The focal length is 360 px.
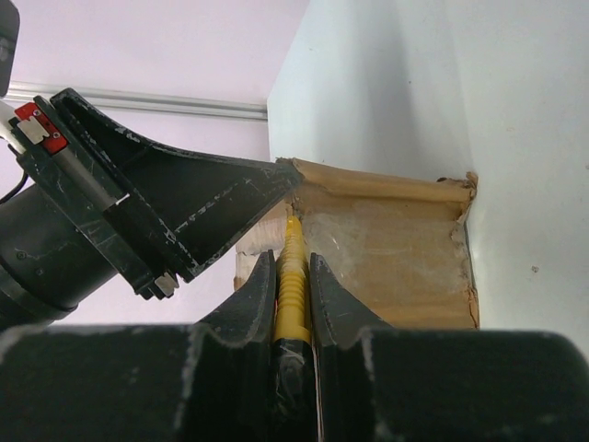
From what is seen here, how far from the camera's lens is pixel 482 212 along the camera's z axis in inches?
9.55

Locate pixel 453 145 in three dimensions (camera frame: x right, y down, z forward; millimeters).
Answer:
(116, -58, 268)

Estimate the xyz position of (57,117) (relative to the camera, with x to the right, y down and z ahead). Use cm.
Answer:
(-9.7, -4.3, 14.4)

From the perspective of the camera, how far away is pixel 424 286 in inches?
9.29

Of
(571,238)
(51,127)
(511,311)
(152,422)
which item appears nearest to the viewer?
(152,422)

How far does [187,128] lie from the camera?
0.821 meters

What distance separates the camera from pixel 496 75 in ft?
0.755

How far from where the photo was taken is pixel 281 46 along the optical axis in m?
0.657

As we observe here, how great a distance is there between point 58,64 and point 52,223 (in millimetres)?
686

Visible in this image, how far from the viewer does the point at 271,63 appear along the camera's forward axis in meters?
0.701

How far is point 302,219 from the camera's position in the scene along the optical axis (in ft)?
0.690

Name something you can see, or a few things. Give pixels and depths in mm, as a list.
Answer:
- box (386, 253): 229 mm
- knife (294, 272): 125 mm

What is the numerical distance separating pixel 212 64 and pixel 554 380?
76.1cm

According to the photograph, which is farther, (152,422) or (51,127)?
(51,127)

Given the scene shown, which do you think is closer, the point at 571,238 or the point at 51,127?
the point at 51,127

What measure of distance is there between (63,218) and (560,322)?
0.252 meters

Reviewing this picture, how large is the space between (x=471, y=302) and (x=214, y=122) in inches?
28.94

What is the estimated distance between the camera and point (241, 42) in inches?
25.24
